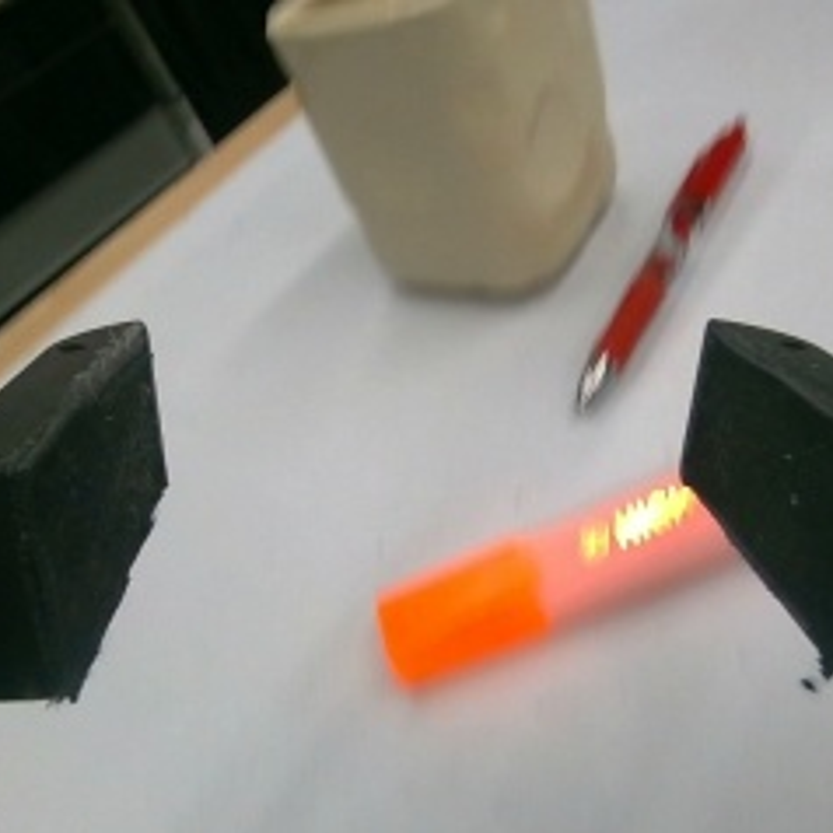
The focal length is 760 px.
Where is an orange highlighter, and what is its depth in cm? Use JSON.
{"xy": [491, 603], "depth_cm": 18.1}
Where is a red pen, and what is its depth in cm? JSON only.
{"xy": [715, 162], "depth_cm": 27.5}
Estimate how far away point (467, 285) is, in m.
0.278
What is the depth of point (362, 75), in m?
0.226
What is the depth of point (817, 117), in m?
0.285
